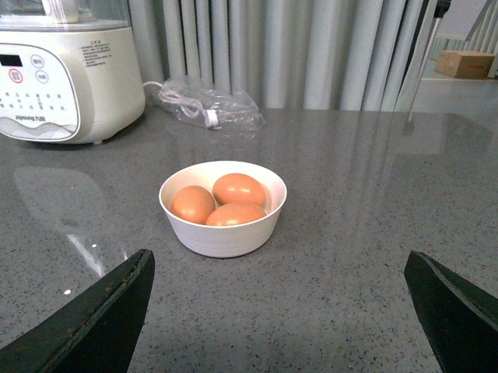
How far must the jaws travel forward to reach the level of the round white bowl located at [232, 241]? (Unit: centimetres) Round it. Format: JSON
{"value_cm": 13}

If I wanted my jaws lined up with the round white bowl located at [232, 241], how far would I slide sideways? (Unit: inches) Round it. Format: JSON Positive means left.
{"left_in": 1}

